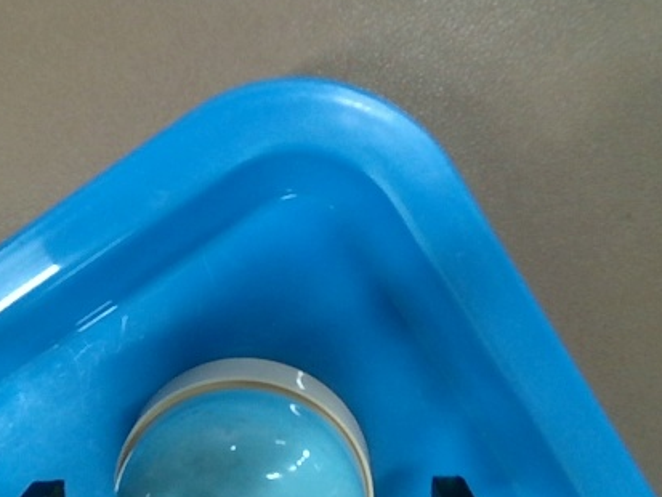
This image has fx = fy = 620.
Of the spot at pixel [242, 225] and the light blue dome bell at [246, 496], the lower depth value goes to the light blue dome bell at [246, 496].
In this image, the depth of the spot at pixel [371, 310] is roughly 0.156 m.
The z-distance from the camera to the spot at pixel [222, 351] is 0.157 m.
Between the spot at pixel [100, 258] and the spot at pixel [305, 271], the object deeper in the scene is the spot at pixel [305, 271].
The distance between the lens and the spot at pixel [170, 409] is 0.139 m.
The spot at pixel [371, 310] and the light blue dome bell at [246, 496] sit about 0.055 m from each other.
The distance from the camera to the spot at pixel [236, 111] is 0.119 m.
